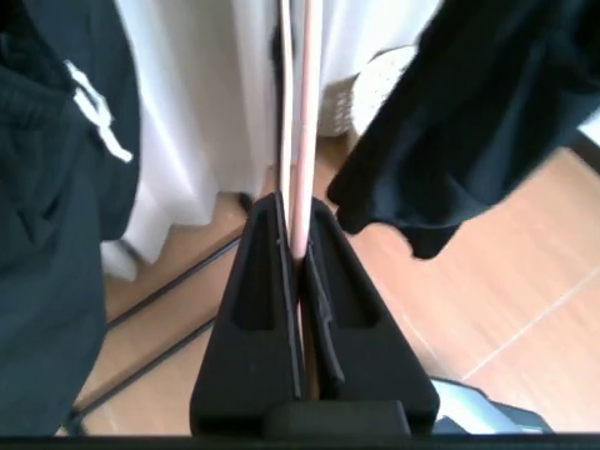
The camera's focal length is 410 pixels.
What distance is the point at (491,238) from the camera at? 134.1 centimetres.
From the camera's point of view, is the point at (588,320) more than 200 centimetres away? No.
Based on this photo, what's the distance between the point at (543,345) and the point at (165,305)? 109.4 centimetres.
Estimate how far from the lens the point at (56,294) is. 39.0 centimetres.
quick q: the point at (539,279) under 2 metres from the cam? Yes.
